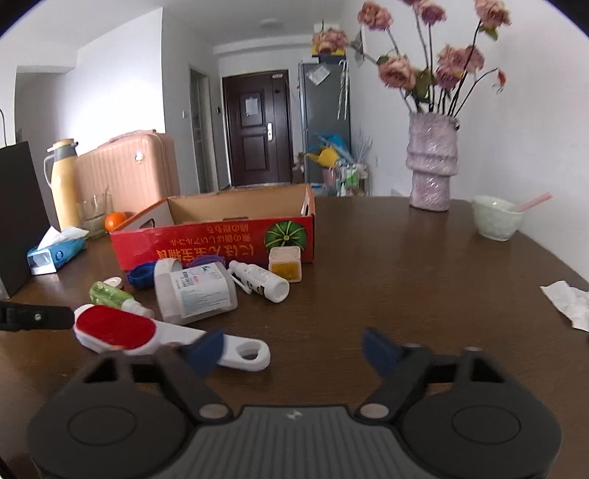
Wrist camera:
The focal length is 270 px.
> Can you estimate how wide the small white bottle near (267, 283) actually is, in cm?
About 2.8 centimeters across.
> Determine whether the pink suitcase or the cardboard box near (240, 223) is closer to the camera.
the cardboard box
> distance from the green bottle near (103, 293) to the small white bottle near (267, 283), in cm?
Roughly 22.2 centimeters.
